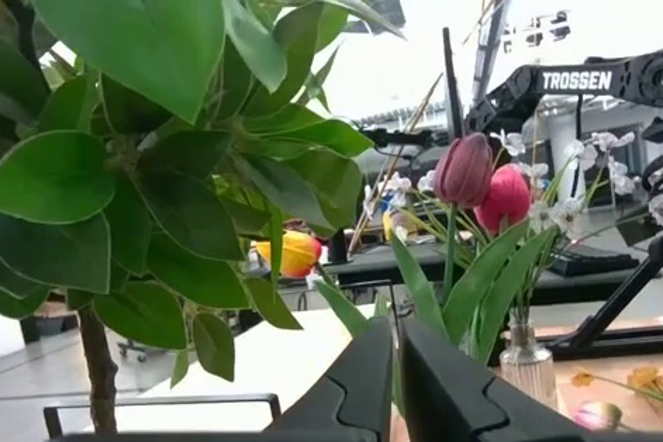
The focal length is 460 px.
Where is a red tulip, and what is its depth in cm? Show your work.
Position in the image: (507, 203)
Edges: (476, 216), (527, 183)
Size in the image = √((527 - 476)² + (216 - 183)²) = 61 px
Actual size ≈ 4.1 cm
Depth = focal length × actual size / size in the image = 460 × 4.1 / 61 = 30.9 cm
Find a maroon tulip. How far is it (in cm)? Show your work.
Position in the image: (466, 161)
Edges: (456, 203), (472, 134)
Size in the image = √((472 - 456)² + (203 - 134)²) = 71 px
Actual size ≈ 4.7 cm
Depth = focal length × actual size / size in the image = 460 × 4.7 / 71 = 30.5 cm
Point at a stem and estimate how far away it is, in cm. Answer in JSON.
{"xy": [100, 365], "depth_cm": 17.3}
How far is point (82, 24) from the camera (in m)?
0.065
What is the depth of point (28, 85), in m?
0.101
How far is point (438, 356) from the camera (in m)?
0.082
